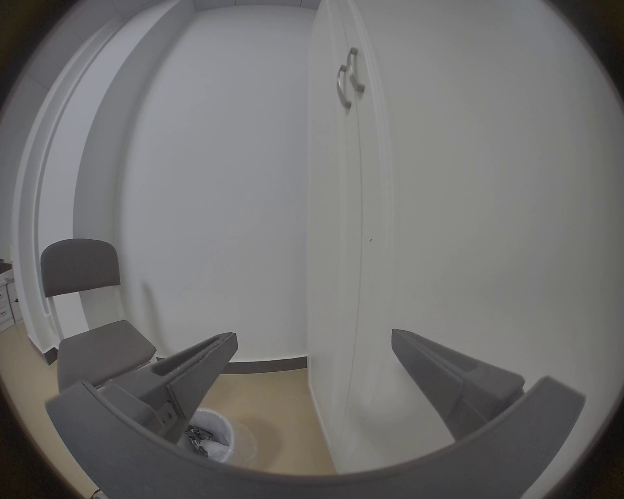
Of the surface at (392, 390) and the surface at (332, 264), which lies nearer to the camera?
The surface at (392, 390).
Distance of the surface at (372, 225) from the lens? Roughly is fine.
About 204 mm.
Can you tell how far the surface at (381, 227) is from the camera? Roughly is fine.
About 188 mm.
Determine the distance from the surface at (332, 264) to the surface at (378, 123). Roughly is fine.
About 259 mm.
